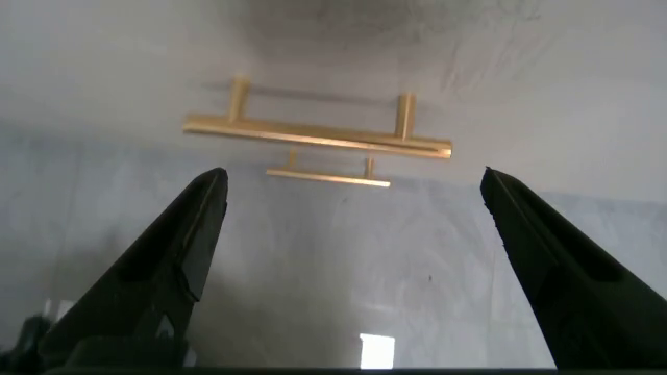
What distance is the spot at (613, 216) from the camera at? 57.3 cm
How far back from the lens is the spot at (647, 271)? 56.8 cm
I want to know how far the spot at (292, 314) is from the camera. 58.5 cm
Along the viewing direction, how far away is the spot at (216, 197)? 11.1 cm
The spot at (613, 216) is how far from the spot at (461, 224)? 25.9 cm
